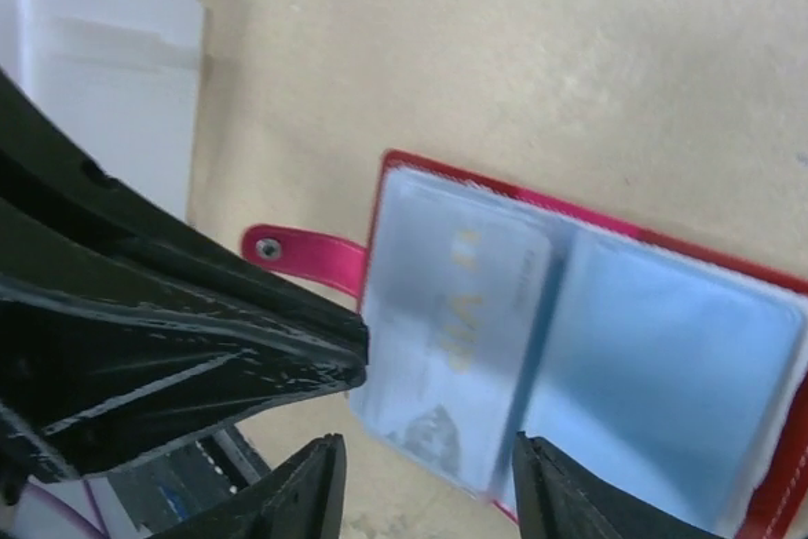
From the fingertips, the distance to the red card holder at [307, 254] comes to 126 mm.
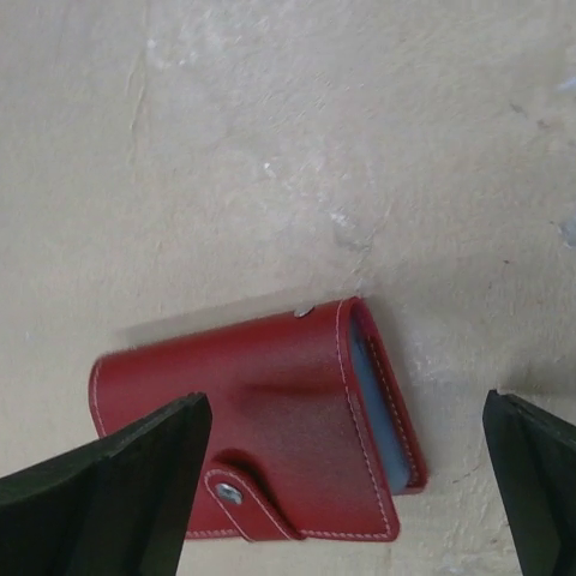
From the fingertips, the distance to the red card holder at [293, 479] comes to 36 mm.
